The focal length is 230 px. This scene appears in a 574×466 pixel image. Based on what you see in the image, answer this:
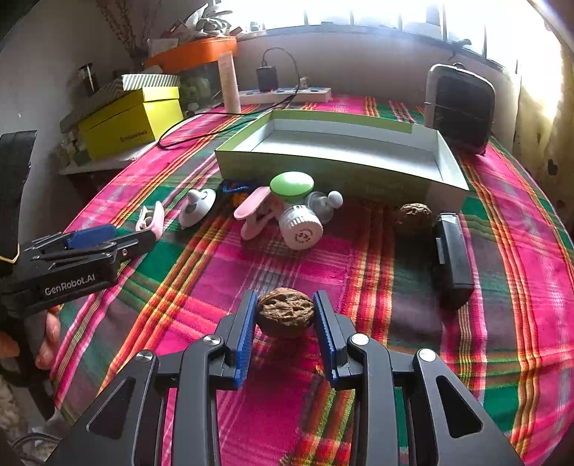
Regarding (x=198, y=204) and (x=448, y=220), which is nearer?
(x=448, y=220)

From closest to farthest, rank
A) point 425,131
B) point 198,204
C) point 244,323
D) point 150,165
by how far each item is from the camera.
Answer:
point 244,323 < point 198,204 < point 425,131 < point 150,165

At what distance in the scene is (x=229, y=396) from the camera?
0.094m

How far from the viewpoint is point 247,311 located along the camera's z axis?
0.096 m

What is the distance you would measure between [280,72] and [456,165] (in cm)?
63.1

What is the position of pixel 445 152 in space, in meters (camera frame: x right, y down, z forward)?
(0.171, -0.088, 0.190)

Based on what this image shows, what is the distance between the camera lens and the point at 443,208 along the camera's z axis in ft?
0.512

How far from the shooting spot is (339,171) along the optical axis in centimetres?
17.9

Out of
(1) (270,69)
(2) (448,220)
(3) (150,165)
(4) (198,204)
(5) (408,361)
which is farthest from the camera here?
(1) (270,69)

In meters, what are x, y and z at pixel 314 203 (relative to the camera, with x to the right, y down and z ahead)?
(0.020, -0.022, 0.169)

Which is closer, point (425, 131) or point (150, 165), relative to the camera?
point (425, 131)

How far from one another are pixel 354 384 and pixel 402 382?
0.062 feet

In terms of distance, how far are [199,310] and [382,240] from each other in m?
0.138

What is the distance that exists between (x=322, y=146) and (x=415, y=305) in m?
0.218

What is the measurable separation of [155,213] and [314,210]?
143 mm

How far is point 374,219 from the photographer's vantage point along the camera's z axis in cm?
17.6

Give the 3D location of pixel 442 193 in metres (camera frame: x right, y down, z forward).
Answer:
(0.123, -0.032, 0.148)

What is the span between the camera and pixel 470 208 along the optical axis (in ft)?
0.574

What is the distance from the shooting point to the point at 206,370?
0.060 m

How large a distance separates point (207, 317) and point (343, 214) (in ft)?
0.424

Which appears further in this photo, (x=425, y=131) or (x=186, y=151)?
(x=186, y=151)

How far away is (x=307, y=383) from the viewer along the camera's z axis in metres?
0.098

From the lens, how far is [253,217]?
0.172 m
